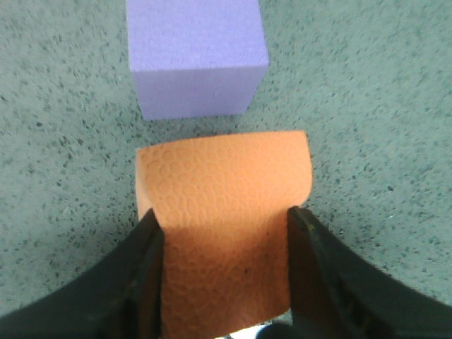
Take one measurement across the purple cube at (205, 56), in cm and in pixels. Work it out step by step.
Real size: about 5.9 cm
Edge pixels: (129, 60), (267, 53)
Apparent size = sqrt((267 - 129)^2 + (60 - 53)^2) = 138 px
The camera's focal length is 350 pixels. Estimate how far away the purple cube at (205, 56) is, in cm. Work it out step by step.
Distance = focal length * real size / apparent size = 350 * 5.9 / 138 = 15.0 cm
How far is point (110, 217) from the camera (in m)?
0.184
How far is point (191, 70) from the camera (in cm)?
14.9
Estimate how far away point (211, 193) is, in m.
0.109
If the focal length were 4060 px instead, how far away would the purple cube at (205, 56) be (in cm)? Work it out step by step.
Distance = focal length * real size / apparent size = 4060 * 5.9 / 138 = 173.6 cm
